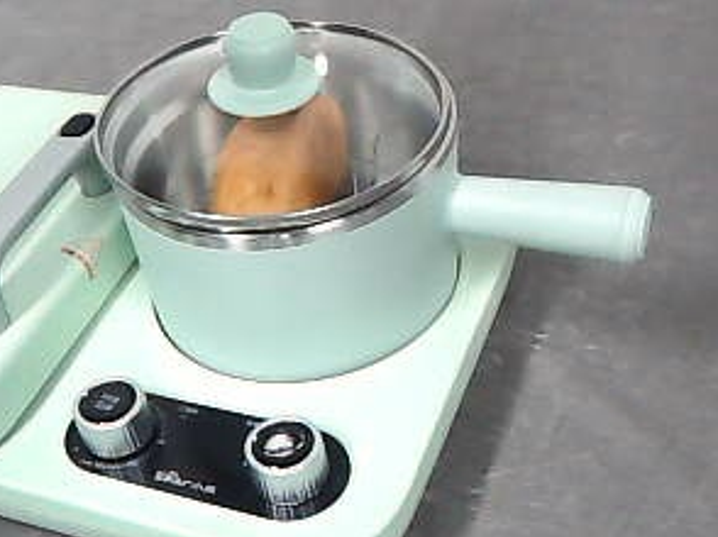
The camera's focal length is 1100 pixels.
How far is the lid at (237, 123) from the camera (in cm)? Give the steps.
Actual size: about 15.8 cm
Edges: (97, 130), (453, 113)
Size in the image = sqrt((453 - 97)^2 + (130 - 113)^2) = 356 px
Depth = focal length * actual size / size in the image = 1100 * 15.8 / 356 = 48.8 cm
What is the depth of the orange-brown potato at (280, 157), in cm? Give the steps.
Actual size: about 5.8 cm
Edges: (216, 168), (346, 146)
Size in the image = sqrt((346 - 216)^2 + (168 - 146)^2) = 132 px
Depth = focal length * actual size / size in the image = 1100 * 5.8 / 132 = 48.3 cm
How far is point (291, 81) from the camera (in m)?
0.47
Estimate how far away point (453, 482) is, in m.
0.51
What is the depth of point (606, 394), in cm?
53.0
